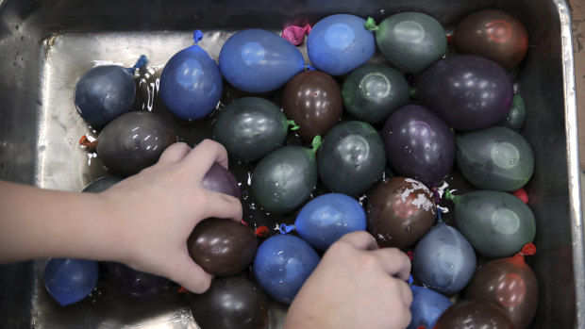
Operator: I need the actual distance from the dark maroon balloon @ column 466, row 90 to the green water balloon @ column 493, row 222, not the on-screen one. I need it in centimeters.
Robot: 9 cm
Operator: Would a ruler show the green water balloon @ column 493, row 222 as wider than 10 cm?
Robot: No
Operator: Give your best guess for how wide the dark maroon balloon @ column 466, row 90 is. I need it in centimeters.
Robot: 5 cm
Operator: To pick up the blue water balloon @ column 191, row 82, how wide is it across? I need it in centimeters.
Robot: 4 cm
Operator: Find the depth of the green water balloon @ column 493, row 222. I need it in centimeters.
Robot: 52 cm
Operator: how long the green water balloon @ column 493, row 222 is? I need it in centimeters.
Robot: 6 cm
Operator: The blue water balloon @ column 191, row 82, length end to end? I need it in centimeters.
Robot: 6 cm
